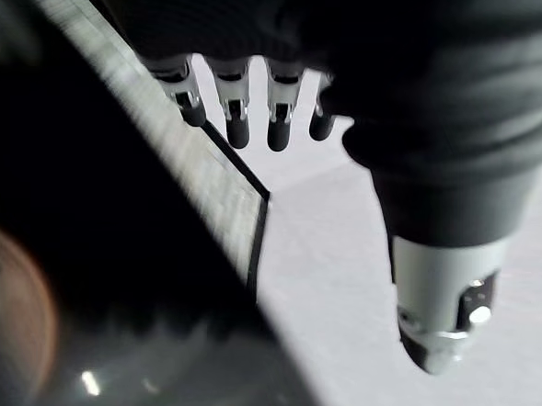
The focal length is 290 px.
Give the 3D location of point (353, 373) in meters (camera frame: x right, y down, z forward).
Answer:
(0.176, 0.362, 0.595)

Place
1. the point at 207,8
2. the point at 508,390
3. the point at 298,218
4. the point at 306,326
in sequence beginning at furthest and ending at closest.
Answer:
1. the point at 298,218
2. the point at 306,326
3. the point at 508,390
4. the point at 207,8

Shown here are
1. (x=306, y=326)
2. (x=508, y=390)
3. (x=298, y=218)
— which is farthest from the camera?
(x=298, y=218)

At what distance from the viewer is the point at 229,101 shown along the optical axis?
183 millimetres

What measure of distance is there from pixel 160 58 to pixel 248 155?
0.906 meters

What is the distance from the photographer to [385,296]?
26.79 inches

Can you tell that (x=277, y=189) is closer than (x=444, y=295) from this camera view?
No

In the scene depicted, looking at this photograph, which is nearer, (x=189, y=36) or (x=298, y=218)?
(x=189, y=36)

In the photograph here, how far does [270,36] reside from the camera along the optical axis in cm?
6.4

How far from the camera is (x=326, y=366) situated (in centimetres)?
62.7

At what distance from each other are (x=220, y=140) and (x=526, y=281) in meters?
0.873

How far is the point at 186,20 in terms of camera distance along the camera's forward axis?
0.078 meters

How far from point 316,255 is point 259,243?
0.221m

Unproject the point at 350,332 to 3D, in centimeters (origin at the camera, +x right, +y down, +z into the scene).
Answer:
(18.4, 30.1, 65.7)

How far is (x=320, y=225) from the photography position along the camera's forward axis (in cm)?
92.4

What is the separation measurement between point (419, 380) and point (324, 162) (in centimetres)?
64.6

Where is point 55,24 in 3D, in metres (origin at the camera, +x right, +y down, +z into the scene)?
(-0.465, -0.387, 0.639)

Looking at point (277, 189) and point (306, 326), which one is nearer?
point (306, 326)

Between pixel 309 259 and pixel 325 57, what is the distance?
82.3cm

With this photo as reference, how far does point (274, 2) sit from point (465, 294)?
0.259 feet

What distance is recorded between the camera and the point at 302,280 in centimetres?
81.2

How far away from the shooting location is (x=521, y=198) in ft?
0.209

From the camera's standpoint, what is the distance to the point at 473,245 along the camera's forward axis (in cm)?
6.3
